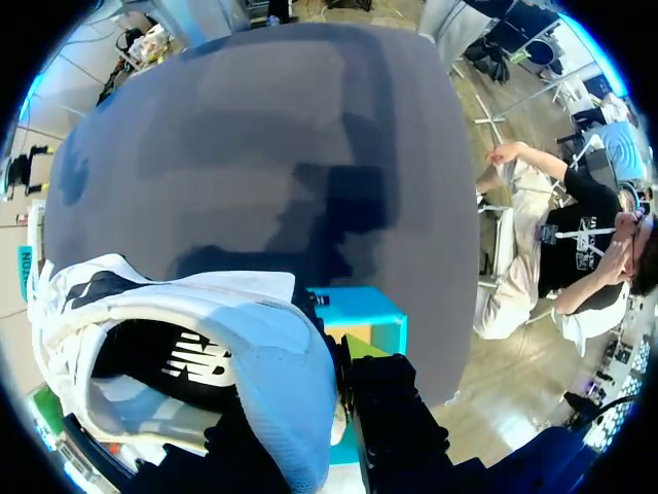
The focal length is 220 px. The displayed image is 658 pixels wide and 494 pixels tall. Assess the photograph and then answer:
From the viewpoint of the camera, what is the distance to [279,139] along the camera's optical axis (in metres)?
0.339

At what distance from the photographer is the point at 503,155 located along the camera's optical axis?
1.869 ft

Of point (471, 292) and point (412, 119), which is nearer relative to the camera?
point (412, 119)

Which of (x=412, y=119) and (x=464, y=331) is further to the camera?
(x=464, y=331)

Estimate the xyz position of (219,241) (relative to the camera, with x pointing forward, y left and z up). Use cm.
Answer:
(34.7, 18.8, 1.9)

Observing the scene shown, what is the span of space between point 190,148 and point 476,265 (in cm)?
62.1

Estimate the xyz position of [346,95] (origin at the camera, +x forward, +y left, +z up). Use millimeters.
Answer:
(337, -37, 300)

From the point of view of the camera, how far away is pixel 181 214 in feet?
1.115

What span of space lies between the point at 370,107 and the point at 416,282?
13.33 inches

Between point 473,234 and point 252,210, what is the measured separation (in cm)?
42.2

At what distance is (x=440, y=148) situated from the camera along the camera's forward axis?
1.154 feet

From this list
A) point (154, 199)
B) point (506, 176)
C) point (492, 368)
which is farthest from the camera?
point (492, 368)

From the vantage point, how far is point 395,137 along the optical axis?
347 millimetres

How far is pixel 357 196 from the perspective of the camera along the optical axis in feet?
1.154

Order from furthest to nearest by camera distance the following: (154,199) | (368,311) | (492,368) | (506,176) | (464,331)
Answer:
1. (492,368)
2. (506,176)
3. (464,331)
4. (154,199)
5. (368,311)

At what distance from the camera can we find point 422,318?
0.372m

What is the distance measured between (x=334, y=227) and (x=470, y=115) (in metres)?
1.601

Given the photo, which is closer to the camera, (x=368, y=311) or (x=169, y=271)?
(x=368, y=311)

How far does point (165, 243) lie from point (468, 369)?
6.296 feet

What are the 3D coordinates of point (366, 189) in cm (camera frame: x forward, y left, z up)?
(35.2, -6.6, 10.4)

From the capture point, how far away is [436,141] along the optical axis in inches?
13.79

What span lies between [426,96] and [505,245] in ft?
2.578

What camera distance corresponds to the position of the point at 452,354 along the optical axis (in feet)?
1.261
